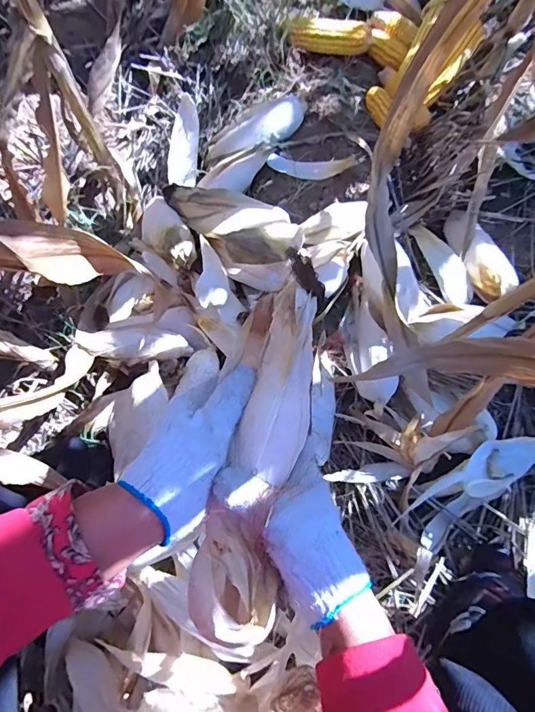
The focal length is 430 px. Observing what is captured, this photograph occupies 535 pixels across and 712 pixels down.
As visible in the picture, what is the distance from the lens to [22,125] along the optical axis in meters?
0.843

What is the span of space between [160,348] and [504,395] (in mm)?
602

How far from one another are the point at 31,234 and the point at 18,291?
1.047 ft

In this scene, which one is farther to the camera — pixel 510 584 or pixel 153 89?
pixel 153 89

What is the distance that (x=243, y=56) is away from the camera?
0.887 m

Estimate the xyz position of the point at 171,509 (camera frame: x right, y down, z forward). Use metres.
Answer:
(-0.063, 0.101, 0.280)

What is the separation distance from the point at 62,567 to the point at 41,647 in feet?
1.695

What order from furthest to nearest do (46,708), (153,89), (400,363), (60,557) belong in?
(153,89), (46,708), (400,363), (60,557)

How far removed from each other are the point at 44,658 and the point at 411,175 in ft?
3.282

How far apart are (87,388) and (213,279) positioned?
0.988 feet

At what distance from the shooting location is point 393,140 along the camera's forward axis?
1.481 ft

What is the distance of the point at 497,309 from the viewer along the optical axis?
49.3 cm

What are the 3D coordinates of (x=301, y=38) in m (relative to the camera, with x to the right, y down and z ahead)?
(0.065, -0.605, 0.813)

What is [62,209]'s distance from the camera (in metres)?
0.641

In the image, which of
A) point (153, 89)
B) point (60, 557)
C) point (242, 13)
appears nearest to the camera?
point (60, 557)

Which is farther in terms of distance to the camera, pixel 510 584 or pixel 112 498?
pixel 510 584

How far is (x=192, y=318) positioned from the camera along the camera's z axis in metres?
0.704

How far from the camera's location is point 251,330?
1.078 feet

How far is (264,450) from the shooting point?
0.312 m

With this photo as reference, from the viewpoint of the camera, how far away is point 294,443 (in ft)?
1.041

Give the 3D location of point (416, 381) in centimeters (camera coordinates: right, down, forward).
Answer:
(21.9, 3.7, 62.5)

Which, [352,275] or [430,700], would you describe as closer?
[430,700]

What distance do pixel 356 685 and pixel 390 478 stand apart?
45.8cm
